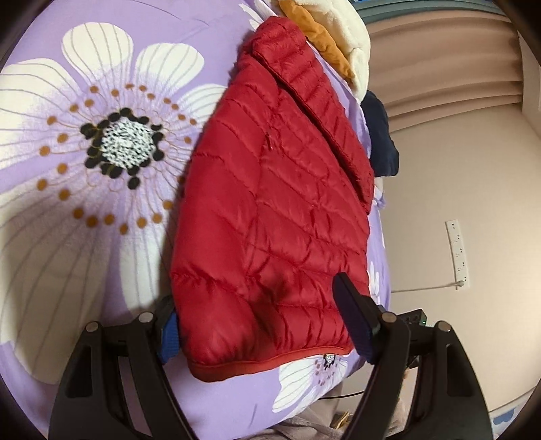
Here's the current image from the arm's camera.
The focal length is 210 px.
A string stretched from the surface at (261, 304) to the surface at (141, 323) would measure 7.3 cm.
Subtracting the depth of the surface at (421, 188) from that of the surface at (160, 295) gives -104.3 cm.
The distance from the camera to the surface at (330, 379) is 22.8 cm.
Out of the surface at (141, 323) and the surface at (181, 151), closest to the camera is the surface at (141, 323).
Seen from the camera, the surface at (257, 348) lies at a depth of 10.0 cm.
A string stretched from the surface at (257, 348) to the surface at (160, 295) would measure 6.0 cm.
